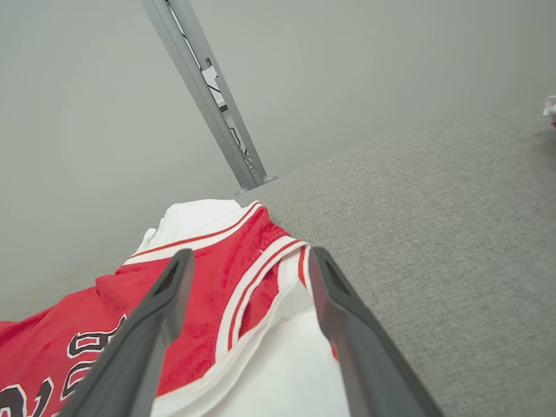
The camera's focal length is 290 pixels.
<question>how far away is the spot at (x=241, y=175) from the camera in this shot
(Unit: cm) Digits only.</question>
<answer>65.8</answer>
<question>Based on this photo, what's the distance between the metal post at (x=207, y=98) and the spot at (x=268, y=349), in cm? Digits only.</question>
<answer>53.2</answer>
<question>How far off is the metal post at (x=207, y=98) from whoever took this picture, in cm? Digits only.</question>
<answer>57.0</answer>
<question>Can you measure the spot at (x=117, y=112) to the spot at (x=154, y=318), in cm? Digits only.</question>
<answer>60.7</answer>
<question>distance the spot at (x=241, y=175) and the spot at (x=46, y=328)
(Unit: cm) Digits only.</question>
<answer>48.0</answer>
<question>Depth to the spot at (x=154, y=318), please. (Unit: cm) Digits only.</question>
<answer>7.3</answer>
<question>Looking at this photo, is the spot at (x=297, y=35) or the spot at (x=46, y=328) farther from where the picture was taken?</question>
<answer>spot at (x=297, y=35)</answer>
